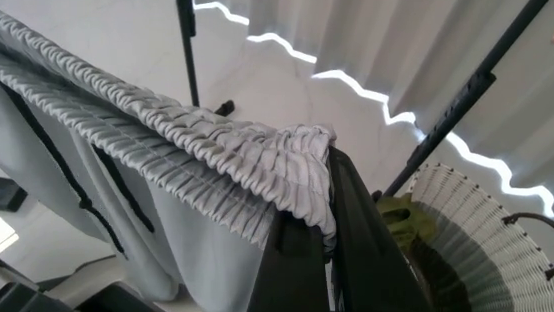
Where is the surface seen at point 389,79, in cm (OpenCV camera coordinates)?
(50.2, -33.9, 143.1)

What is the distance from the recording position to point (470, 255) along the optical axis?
85.0 centimetres

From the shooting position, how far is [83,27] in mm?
1604

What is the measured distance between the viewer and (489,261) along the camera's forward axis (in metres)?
0.793

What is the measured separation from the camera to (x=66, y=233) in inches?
40.77

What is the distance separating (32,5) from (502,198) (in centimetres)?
235.0

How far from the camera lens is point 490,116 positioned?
1.238 m

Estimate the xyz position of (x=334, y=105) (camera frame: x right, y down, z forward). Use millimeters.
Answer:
(265, -228, 1484)

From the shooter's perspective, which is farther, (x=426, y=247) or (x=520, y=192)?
(x=520, y=192)

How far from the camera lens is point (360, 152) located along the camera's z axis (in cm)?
134.9

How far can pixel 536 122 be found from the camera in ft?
3.787

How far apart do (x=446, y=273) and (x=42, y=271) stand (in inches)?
47.69

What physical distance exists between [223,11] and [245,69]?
17.37 inches

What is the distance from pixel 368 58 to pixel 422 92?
10.86 inches

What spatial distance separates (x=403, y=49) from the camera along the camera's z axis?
129.6 cm

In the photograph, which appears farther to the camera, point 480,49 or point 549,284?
point 480,49

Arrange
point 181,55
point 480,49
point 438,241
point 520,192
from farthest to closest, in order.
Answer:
point 181,55 > point 520,192 > point 480,49 > point 438,241

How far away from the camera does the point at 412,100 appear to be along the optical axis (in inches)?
54.43

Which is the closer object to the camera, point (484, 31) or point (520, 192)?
point (484, 31)

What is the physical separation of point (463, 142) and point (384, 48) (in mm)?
539

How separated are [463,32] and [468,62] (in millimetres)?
110

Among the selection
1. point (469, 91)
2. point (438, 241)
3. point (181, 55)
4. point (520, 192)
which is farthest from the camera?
point (181, 55)

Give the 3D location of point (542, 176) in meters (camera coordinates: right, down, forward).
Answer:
(1.061, 0.081, 1.231)
